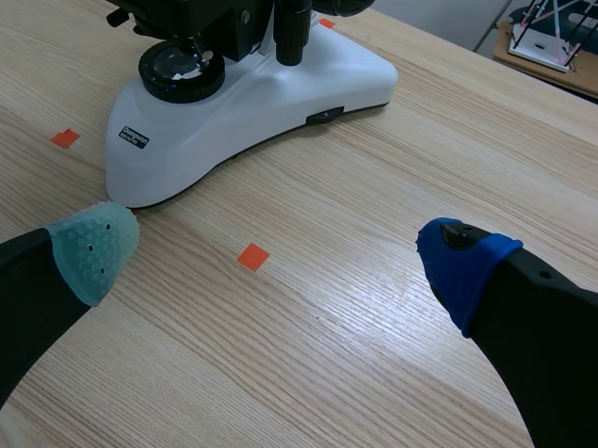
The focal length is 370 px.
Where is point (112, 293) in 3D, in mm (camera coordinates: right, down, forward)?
(-139, 51, 274)

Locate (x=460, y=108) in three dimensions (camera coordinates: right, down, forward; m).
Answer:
(0.183, -0.131, 0.413)

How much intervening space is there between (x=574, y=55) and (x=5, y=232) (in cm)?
123.2

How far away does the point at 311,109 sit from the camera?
0.347 m

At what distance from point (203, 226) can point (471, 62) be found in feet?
1.292

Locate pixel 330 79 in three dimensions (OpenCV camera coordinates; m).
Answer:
(0.029, -0.136, 0.343)

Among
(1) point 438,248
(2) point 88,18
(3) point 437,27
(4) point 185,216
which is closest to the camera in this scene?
(1) point 438,248

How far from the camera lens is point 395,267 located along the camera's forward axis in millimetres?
306

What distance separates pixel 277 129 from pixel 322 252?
124 mm

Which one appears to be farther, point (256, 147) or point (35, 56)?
point (35, 56)

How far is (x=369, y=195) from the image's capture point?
34.0cm

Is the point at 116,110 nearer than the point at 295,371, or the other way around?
the point at 295,371

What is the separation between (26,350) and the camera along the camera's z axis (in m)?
0.083

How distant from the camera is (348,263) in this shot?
0.304 meters

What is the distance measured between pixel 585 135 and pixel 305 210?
0.343m

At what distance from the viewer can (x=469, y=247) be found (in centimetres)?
9.3

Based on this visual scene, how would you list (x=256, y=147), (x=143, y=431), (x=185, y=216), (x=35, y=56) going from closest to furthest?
1. (x=143, y=431)
2. (x=185, y=216)
3. (x=256, y=147)
4. (x=35, y=56)

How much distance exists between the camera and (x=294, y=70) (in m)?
0.334

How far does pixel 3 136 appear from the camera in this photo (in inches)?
13.18

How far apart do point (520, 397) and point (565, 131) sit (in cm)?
44.1

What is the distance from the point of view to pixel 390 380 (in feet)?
0.858

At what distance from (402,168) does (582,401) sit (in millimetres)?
312

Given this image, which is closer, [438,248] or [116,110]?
[438,248]
